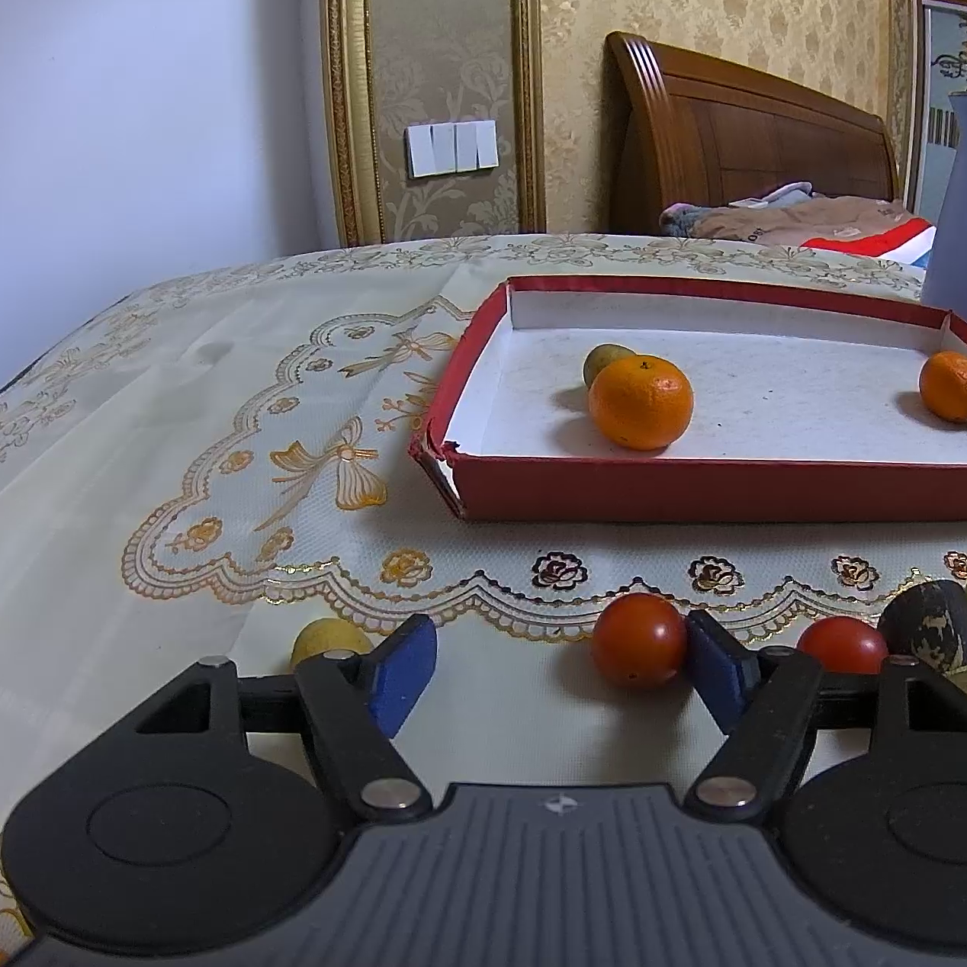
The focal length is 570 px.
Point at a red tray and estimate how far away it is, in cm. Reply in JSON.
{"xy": [813, 423], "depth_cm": 26.9}
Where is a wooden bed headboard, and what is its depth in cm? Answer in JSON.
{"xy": [715, 130], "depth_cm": 119.1}
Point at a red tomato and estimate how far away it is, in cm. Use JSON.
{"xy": [639, 640], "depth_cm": 14.3}
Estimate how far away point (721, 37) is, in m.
1.181
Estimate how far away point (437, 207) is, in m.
0.894
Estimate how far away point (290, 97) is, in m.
0.695
